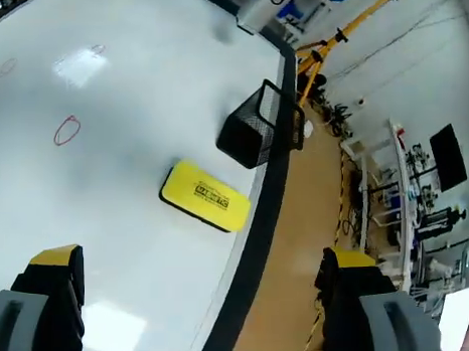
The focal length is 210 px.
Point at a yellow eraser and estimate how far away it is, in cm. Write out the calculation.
Pixel: (190, 189)
Opposite edges: (197, 216), (217, 180)
Size in pixels = sqrt((217 - 197)^2 + (216 - 180)^2) = 41 px
Real size: about 4.9 cm
Depth = focal length * real size / size in pixels = 210 * 4.9 / 41 = 25.1 cm
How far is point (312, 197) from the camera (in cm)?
158.1
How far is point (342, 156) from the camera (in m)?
2.07
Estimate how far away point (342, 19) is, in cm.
144.8
